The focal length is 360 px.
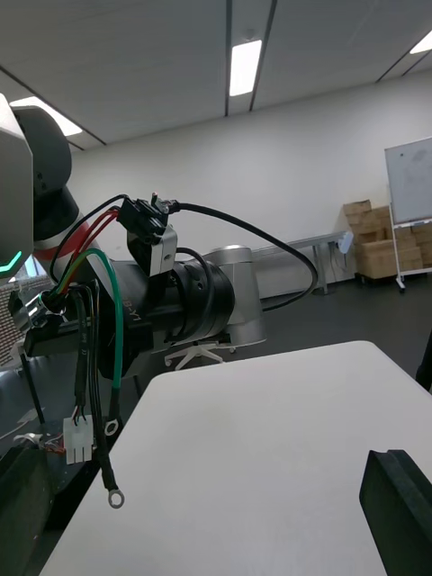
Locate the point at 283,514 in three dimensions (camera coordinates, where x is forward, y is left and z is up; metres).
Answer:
(0.526, -0.110, -0.339)

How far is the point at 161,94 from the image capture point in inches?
146.79

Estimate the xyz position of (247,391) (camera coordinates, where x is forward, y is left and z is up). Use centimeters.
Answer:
(95.0, -9.9, -27.7)

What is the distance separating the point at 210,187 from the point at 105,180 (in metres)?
1.449

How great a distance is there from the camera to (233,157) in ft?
15.452

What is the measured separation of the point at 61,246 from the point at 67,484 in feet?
5.161

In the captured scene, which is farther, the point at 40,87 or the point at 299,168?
the point at 299,168

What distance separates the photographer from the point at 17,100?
126.03 inches

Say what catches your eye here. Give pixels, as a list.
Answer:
- ring terminal (116,498)
- white connector (77,440)

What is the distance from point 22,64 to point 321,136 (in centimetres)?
347.8

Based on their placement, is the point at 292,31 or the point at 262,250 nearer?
the point at 292,31

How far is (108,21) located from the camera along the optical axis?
244.0 centimetres

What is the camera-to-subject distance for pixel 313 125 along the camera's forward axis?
4.607m

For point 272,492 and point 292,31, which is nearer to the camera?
point 272,492

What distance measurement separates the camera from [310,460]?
0.632 metres

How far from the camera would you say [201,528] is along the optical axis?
53.2 cm

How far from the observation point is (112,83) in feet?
10.728

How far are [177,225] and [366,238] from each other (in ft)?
8.151
